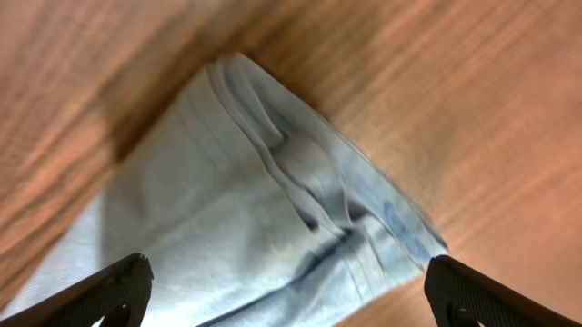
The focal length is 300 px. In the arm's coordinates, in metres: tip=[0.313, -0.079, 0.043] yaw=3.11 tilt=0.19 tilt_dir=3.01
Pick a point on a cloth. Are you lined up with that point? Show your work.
Cloth: pixel (336, 239)
Going straight down, the gripper lands at: (272, 205)
Error right in the image: about 0.031 m
Error up in the image: about -0.023 m
Image right, in the arm's axes = (cos(yaw), sin(yaw)) = (cos(3.11), sin(3.11)) = (-1.000, 0.032)
Image up, in the arm's axes = (-sin(yaw), cos(yaw)) = (-0.032, -1.000)
Move = error right * image right + error up * image up = 0.031 * (-1.000, 0.032) + (-0.023) * (-0.032, -1.000) = (-0.030, 0.024) m
Goal = tip + move = (0.313, -0.079) + (-0.030, 0.024) = (0.283, -0.055) m
Length of the move = sqrt((-0.030)^2 + 0.024^2) = 0.038 m
Lined up (within 0.02 m)? 0.038 >= 0.02, so no
